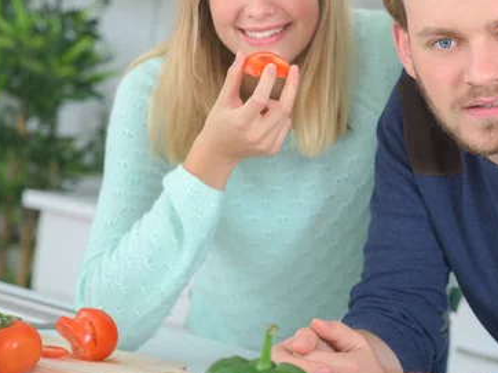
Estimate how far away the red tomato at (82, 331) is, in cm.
152.9
